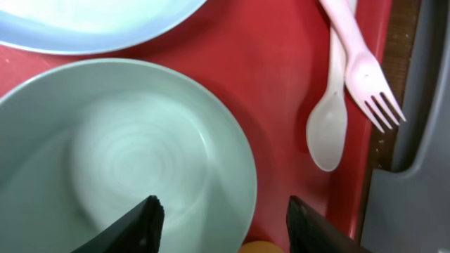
To line the gripper up with the bowl at 119,134 in its own frame, it must move 0.4 inches up.
Aligning the TCP with the bowl at 119,134 requires a shift to the left.
The axial distance from the jaws to the bowl at 119,134 is 1.9 inches.
